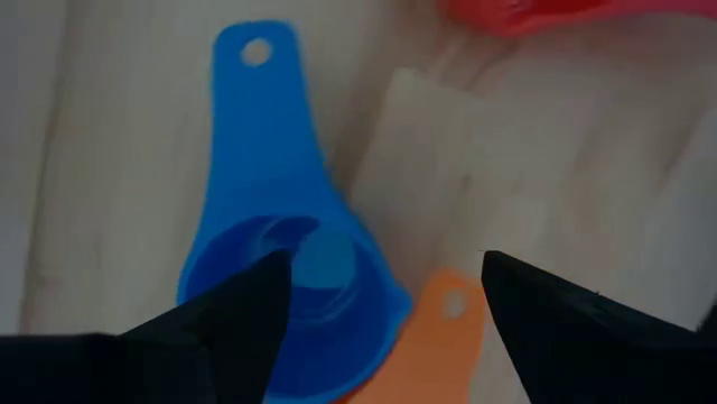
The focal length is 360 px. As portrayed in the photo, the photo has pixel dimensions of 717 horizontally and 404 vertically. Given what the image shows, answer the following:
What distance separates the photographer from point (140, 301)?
17.7 centimetres

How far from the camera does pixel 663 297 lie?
184mm

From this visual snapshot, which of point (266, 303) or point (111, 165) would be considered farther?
point (111, 165)

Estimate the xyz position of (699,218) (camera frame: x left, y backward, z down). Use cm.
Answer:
(-16.2, -17.2, 0.6)

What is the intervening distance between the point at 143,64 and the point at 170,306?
0.370ft

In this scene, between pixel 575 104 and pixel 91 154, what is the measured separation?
213 mm

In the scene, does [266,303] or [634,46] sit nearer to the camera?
[266,303]

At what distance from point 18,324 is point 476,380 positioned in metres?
0.236

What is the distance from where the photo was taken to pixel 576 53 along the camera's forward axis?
0.151 meters

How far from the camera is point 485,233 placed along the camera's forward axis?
0.172m

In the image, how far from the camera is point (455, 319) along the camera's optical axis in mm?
139

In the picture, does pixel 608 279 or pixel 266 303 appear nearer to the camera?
pixel 266 303

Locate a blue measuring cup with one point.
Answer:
(298,269)

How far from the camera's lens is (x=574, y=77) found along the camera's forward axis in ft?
0.505

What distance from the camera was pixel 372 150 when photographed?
0.161 meters

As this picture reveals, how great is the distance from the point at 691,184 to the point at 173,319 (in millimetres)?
217

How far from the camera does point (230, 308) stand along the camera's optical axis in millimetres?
67

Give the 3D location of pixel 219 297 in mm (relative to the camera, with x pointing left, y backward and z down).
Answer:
(28, -71, 18)
